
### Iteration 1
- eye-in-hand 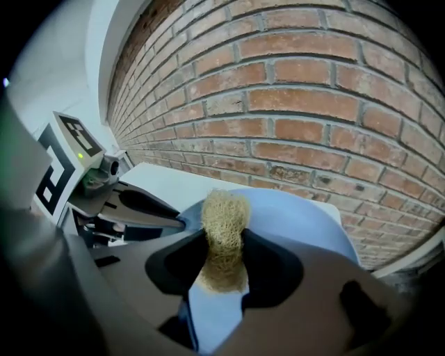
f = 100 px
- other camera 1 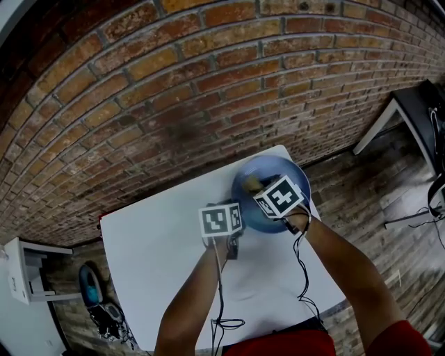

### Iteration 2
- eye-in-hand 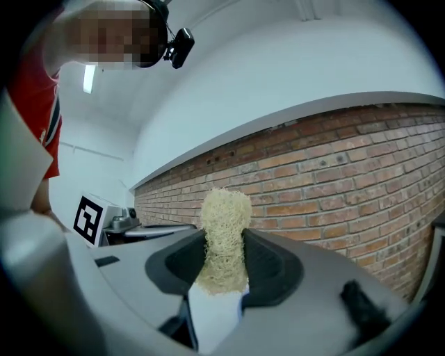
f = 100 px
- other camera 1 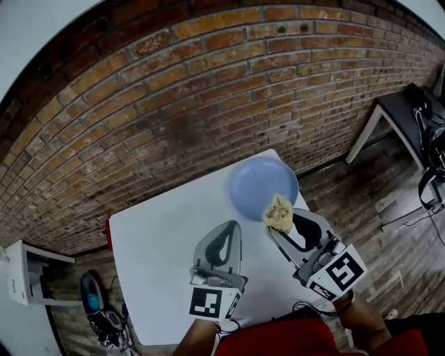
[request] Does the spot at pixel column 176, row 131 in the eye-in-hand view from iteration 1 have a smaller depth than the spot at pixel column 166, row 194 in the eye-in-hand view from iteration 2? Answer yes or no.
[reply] yes
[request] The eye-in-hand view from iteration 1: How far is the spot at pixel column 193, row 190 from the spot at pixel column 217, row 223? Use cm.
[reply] 17 centimetres
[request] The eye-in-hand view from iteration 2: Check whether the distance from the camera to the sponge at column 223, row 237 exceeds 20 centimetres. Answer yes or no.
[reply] no
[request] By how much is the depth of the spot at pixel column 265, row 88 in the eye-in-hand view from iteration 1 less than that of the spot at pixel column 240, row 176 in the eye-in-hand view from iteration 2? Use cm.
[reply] 42 centimetres
